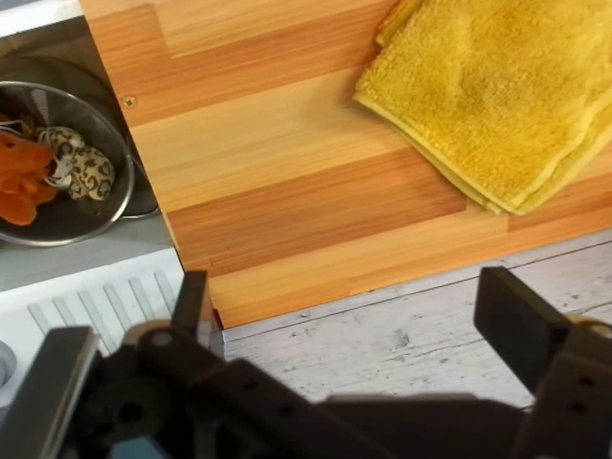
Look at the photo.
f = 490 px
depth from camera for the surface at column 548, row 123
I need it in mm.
The camera is separated from the surface at column 548, row 123 by 311 mm.
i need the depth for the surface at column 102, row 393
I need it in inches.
The distance between the lens and the surface at column 102, row 393 is 3.8 in.
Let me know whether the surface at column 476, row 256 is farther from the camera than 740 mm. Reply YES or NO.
NO
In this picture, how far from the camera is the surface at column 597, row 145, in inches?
Relative to the camera, the surface at column 597, row 145 sits at a depth of 12.9 in.
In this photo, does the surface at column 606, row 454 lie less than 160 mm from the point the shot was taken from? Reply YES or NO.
YES
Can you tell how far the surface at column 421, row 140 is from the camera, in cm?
In this image, the depth of the surface at column 421, row 140 is roughly 30.4 cm.
